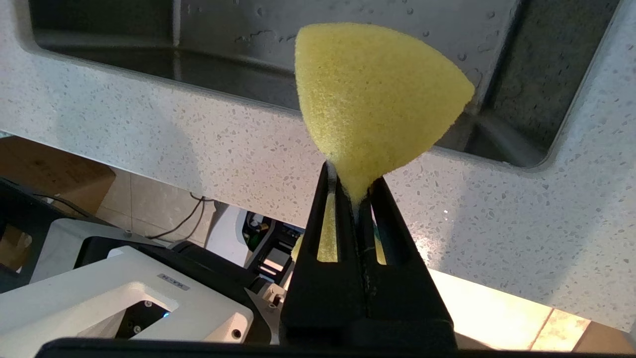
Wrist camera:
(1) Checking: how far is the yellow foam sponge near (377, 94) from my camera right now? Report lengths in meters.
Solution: 0.106
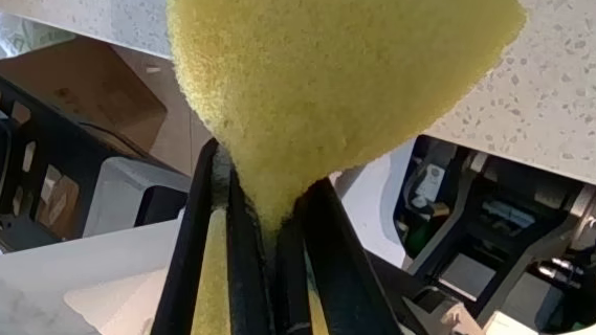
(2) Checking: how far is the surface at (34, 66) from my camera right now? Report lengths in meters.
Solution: 1.628
